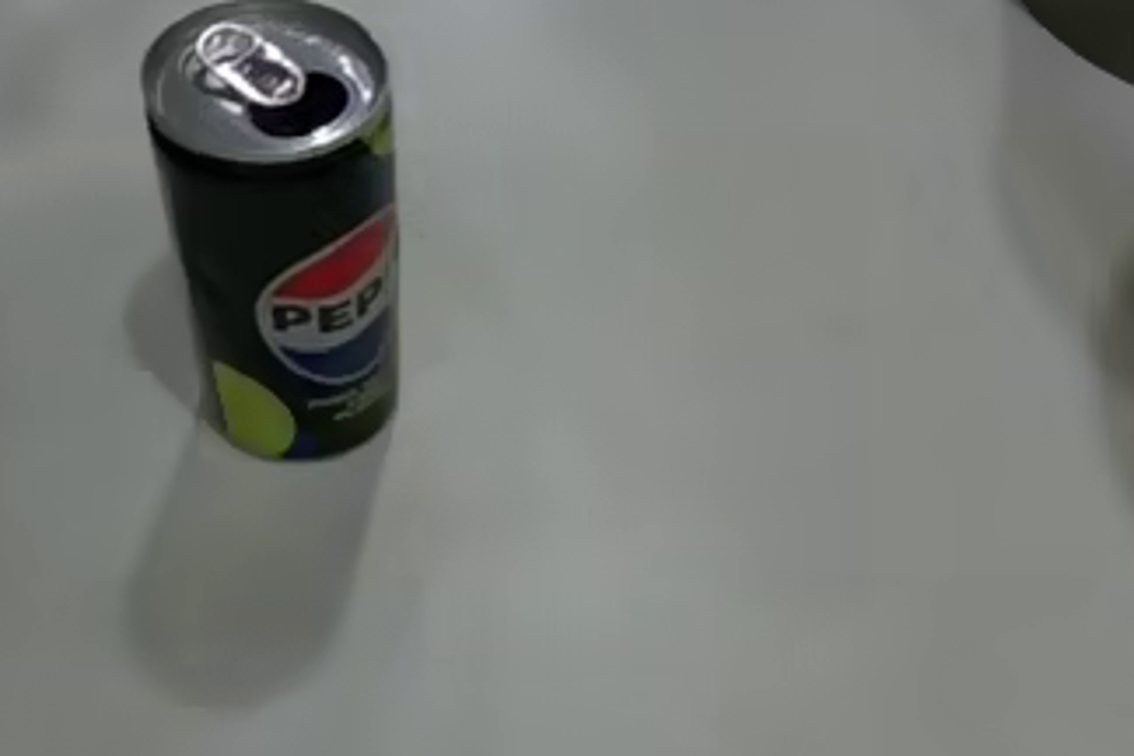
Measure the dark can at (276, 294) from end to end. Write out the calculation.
Actual size ≈ 10.8 cm
Edge pixels: (263, 0), (284, 458)
Size in pixels = √((284 - 263)² + (458 - 0)²) = 458 px
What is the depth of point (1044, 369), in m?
0.402
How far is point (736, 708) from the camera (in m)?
0.329
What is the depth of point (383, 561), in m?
0.340
